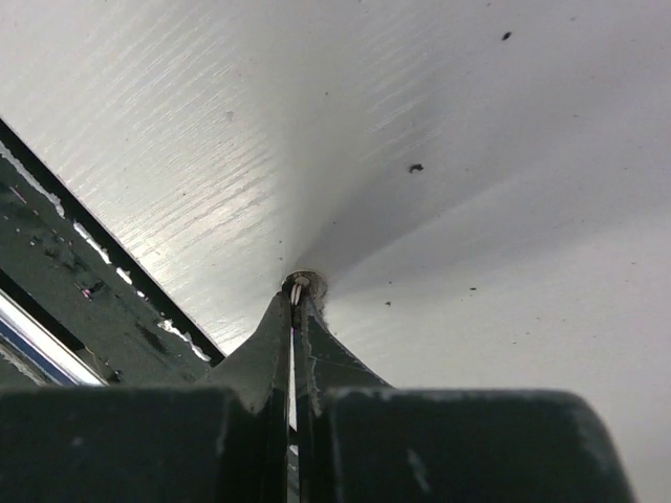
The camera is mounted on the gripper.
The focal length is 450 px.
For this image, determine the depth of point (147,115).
12.4cm

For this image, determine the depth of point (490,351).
16.4cm

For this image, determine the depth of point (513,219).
13.8cm

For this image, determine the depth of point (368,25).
11.2cm

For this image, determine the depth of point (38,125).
12.5cm

